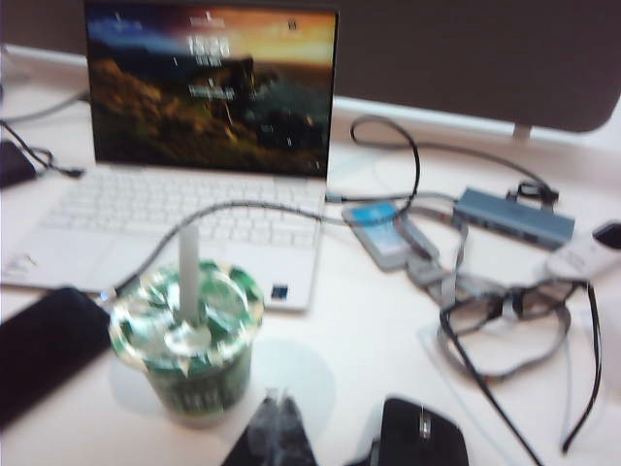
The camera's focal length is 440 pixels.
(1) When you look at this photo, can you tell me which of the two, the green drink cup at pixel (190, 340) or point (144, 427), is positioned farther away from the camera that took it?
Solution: point (144, 427)
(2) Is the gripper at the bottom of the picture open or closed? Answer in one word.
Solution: Open
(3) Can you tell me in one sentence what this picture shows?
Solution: A white desk holds an open laptop, a green and white cup with a straw, a pair of dark-framed glasses, a lanyard with a badge, a phone and some cables, with dark gripper parts at the bottom edge.
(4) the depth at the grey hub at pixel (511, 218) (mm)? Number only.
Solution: 475
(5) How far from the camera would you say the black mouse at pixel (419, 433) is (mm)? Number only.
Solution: 271
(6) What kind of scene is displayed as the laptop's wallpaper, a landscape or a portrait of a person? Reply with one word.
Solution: Landscape
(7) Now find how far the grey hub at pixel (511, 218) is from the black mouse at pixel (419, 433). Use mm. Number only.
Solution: 285
